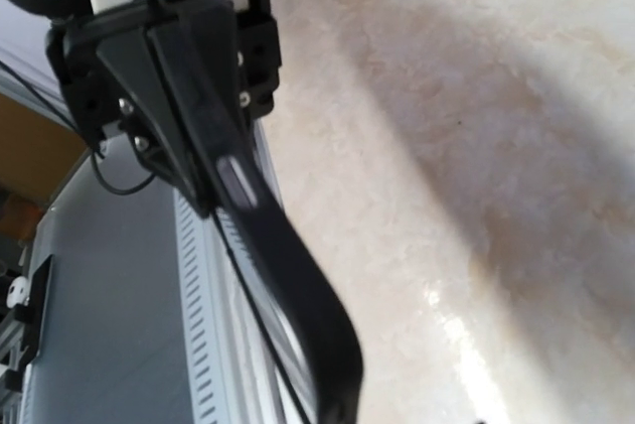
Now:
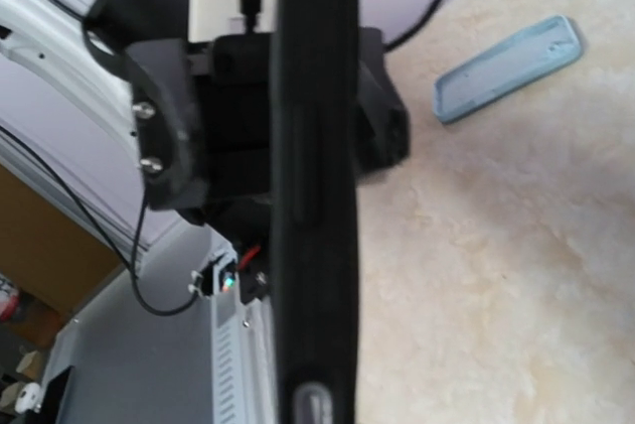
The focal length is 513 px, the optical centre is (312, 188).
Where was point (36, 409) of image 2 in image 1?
[26, 302]
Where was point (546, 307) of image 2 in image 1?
[504, 154]
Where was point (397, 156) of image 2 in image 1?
moved
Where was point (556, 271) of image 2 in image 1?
[514, 114]
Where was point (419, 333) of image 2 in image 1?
[372, 188]
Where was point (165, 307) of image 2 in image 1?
[129, 185]
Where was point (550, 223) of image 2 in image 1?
[509, 61]
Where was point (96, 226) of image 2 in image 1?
[54, 110]
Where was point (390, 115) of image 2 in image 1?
moved
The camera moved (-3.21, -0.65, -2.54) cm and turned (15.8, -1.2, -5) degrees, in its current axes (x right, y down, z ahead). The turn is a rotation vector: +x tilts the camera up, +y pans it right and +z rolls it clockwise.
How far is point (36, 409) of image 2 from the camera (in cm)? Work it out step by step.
Same point in image 1: (26, 302)
Lens distortion: too large to triangulate
Estimated depth ≈ 68.7 cm
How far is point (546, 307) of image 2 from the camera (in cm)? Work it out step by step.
Same point in image 1: (504, 154)
Lens distortion: too large to triangulate
Estimated depth ≈ 29.1 cm
